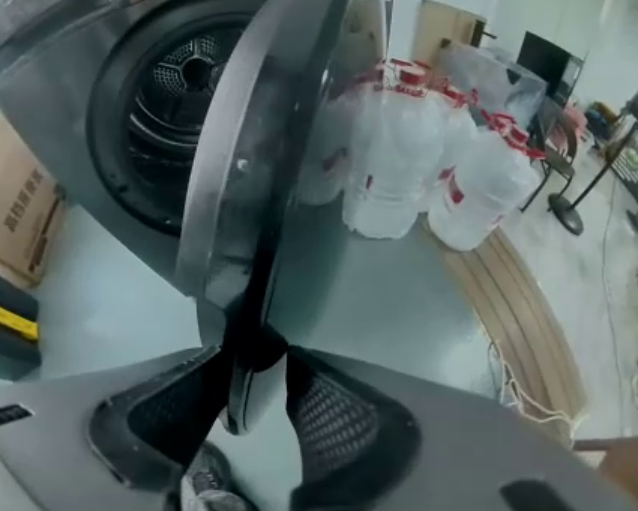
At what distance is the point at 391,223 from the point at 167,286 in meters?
0.806

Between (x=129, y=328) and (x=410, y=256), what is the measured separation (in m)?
1.021

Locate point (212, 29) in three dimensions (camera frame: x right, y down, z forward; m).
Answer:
(-0.108, -0.268, 0.170)

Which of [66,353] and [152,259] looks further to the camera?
[66,353]

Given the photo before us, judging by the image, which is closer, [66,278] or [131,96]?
[131,96]

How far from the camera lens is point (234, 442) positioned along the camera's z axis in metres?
0.497

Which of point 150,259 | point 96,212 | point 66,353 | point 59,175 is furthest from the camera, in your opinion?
point 66,353

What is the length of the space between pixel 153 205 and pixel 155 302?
1.616 feet

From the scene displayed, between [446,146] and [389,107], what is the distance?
40.3 cm

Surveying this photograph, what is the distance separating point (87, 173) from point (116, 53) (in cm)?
18.2

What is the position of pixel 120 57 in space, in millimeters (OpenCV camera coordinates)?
(-206, -222, 130)

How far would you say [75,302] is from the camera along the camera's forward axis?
0.573m

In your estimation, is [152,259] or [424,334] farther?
[424,334]

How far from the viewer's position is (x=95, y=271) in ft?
2.126

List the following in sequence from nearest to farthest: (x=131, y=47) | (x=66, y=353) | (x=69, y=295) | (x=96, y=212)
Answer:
(x=131, y=47)
(x=96, y=212)
(x=66, y=353)
(x=69, y=295)

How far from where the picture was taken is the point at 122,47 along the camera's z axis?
123 mm

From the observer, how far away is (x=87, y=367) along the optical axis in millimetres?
491

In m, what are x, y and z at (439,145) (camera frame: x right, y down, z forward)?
(0.344, -0.290, 0.574)

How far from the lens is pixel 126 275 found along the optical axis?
66.8cm

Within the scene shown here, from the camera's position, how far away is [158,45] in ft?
0.486

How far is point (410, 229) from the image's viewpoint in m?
0.872

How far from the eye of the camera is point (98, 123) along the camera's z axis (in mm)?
170

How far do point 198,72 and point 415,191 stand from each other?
0.748 meters
